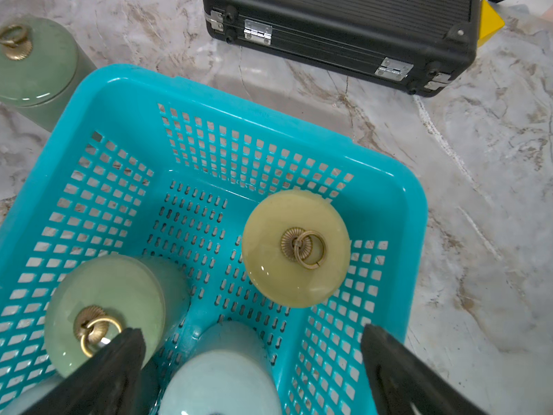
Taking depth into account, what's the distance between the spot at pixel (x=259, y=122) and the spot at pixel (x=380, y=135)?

0.191 metres

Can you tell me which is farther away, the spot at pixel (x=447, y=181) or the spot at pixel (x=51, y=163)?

the spot at pixel (x=447, y=181)

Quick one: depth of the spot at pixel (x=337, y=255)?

0.169 metres

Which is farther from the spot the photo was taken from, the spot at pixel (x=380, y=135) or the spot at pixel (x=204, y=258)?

the spot at pixel (x=380, y=135)

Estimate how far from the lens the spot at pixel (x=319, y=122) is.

0.292 metres

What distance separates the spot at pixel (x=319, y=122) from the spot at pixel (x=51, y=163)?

0.262 metres

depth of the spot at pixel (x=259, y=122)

0.168 metres

